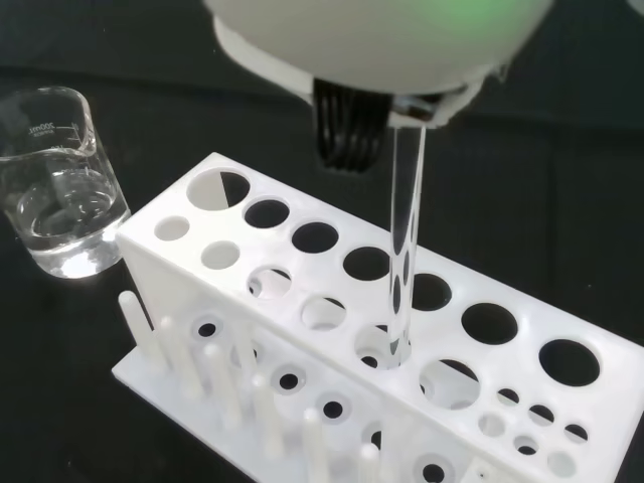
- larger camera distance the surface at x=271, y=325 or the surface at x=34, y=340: The surface at x=34, y=340.
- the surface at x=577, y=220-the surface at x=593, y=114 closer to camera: The surface at x=577, y=220.
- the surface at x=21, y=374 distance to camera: 0.34 m.
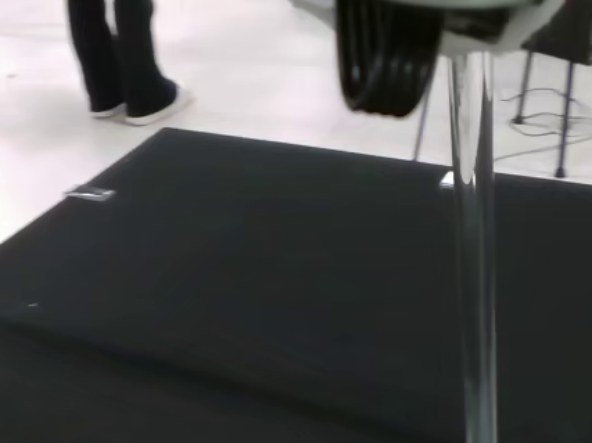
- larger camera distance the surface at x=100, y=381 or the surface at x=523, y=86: The surface at x=523, y=86.
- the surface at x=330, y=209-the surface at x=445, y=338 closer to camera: The surface at x=445, y=338.
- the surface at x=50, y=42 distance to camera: 3.60 m.
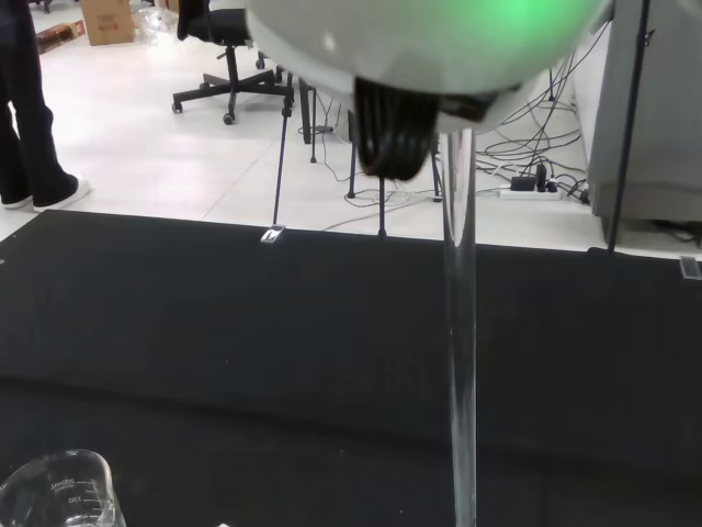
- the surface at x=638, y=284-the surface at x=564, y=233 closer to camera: The surface at x=638, y=284.
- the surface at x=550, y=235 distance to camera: 2.38 m.
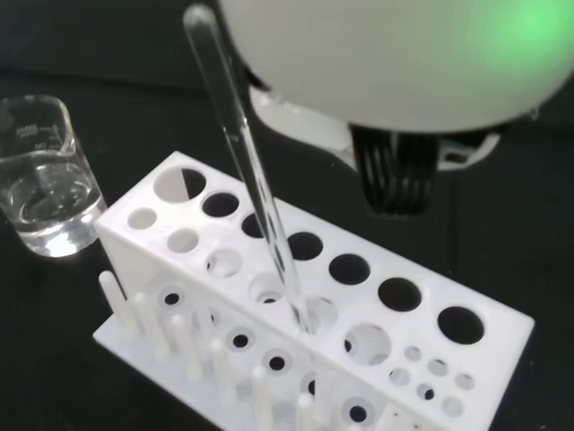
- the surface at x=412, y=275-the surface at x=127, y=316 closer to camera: The surface at x=412, y=275.
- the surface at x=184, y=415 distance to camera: 0.33 m.
